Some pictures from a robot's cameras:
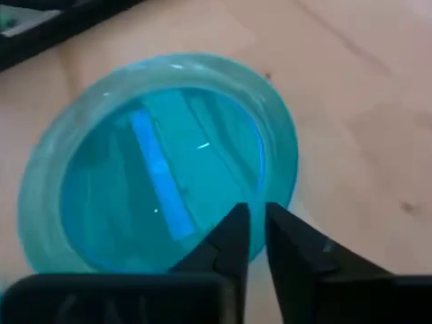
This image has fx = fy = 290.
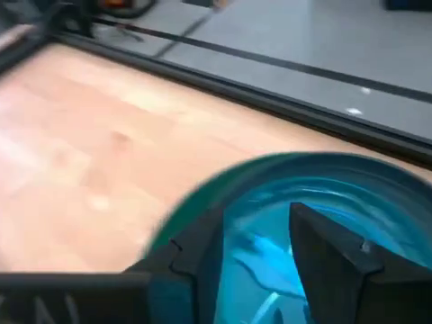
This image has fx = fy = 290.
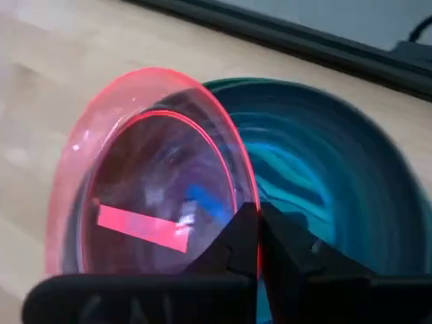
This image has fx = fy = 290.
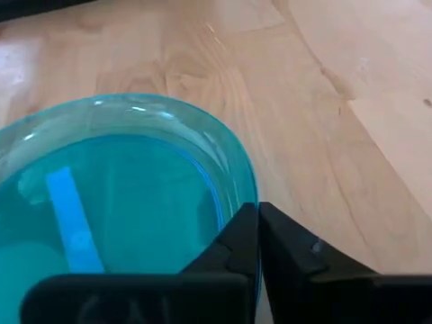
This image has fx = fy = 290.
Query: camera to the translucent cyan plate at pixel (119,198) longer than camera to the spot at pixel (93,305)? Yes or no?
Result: yes
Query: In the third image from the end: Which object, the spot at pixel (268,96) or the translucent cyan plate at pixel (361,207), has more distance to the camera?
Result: the spot at pixel (268,96)
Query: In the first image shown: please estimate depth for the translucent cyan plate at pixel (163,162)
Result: 16.3 centimeters
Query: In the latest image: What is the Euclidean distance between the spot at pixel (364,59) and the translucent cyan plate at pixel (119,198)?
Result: 16.0 centimeters
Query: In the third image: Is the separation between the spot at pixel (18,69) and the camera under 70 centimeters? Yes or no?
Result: yes
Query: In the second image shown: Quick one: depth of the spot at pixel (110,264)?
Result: 27.3 centimeters
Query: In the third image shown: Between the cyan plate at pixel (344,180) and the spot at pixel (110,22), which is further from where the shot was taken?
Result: the spot at pixel (110,22)
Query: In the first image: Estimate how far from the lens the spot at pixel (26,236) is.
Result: 16.1 centimeters
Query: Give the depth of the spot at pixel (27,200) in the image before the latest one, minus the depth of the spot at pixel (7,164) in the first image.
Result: 7.8 centimeters
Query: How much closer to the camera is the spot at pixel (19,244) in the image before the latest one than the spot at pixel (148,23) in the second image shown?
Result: 227.7 centimeters
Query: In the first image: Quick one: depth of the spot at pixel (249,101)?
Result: 17.1 centimeters
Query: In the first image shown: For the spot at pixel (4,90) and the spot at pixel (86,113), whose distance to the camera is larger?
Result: the spot at pixel (4,90)
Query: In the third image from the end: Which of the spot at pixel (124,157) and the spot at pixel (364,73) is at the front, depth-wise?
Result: the spot at pixel (124,157)
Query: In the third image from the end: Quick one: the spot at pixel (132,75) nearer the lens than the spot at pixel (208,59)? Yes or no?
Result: yes
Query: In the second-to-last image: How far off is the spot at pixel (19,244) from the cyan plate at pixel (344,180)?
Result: 27.5 centimeters
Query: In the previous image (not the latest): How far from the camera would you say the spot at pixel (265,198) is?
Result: 18.8 centimeters
